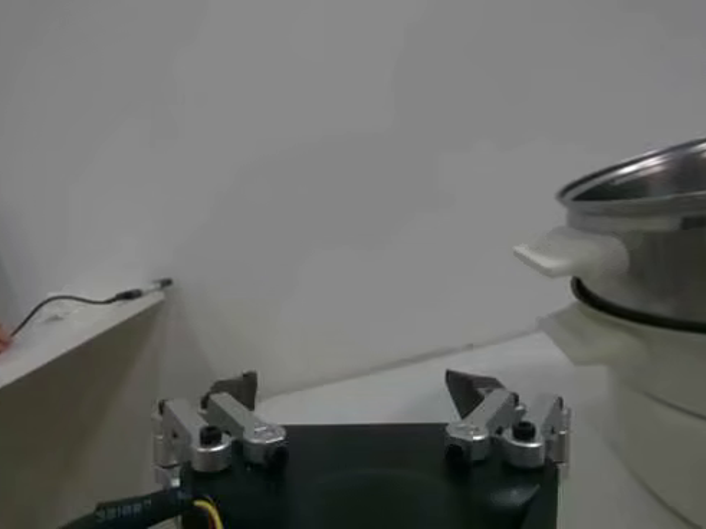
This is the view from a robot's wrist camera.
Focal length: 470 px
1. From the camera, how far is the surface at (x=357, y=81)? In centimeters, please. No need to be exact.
about 64 centimeters
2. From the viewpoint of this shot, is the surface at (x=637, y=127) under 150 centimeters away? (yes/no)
yes
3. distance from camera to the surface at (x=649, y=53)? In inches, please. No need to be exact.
about 24 inches
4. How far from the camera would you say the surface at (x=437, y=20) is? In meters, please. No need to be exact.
about 0.61 meters
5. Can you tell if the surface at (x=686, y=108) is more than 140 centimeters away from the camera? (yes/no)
no
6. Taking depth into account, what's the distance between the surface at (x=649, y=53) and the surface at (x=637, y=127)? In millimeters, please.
about 87 millimeters
